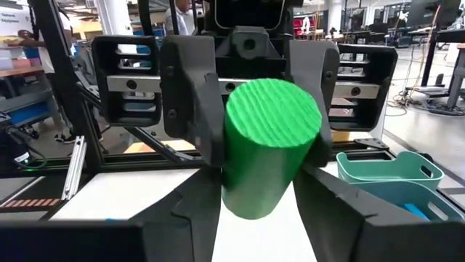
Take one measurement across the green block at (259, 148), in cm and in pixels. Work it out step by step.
True size ≈ 2.6 cm
Edges: (226, 147), (308, 150)
Apparent size = √((308 − 226)² + (150 − 147)²) = 82 px
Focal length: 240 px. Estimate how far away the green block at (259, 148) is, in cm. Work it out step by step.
Distance from the camera = focal length × true size ÷ apparent size = 240 × 2.6 ÷ 82 = 7.6 cm
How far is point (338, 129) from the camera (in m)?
0.172
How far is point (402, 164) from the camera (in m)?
0.473
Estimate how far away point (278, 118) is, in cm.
7.2
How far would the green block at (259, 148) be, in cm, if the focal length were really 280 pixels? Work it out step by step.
Distance from the camera = focal length × true size ÷ apparent size = 280 × 2.6 ÷ 82 = 8.9 cm
